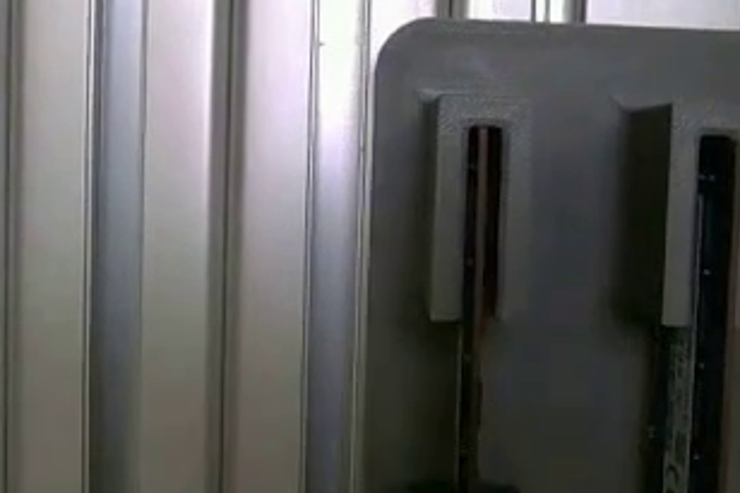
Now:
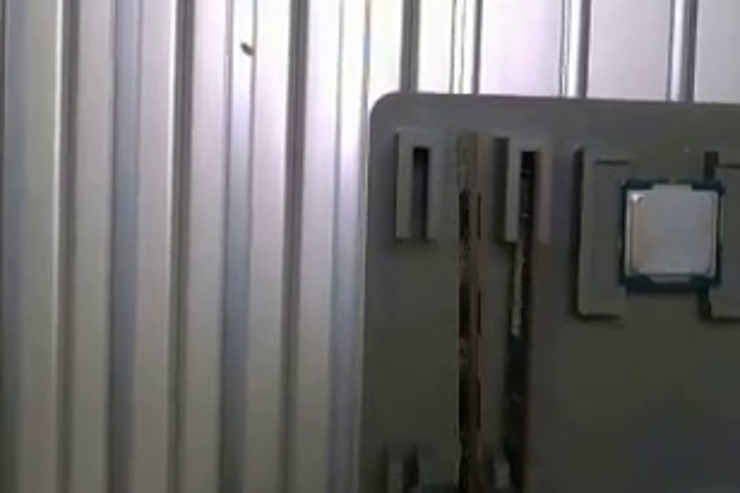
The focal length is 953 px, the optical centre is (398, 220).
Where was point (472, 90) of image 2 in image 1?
[576, 17]
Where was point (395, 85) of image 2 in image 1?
[424, 10]
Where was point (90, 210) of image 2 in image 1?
out of view
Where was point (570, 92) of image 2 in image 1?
out of view
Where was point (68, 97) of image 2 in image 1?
out of view
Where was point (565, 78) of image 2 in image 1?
out of view
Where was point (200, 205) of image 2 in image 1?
[44, 242]
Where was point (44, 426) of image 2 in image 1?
out of view
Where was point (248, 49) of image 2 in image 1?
out of view
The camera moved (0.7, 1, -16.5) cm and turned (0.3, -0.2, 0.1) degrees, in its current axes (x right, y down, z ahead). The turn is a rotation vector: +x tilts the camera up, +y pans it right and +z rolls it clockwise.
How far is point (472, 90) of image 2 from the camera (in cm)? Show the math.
Match in image 1: (576, 17)
Lens distortion: small
With the camera's turn undone = (576, 17) rotated by (-0.3, 0.2, -0.1) degrees = (579, 22)
Disparity in x = 579 - 472 = 107 px
Pixels from centre = 579 - 398 = 181 px
Depth = (focal length * move right - pixels from centre * move ahead) / disparity = (953 * 0.7 - 181 * (-16.5)) / 107 = (667.1 - (-2986.5)) / 107 = 3653.6 / 107 = 34.1 cm
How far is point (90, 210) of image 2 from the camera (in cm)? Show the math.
Match in image 1: out of view, so can't triangulate
Depth ≈ 33.4 cm
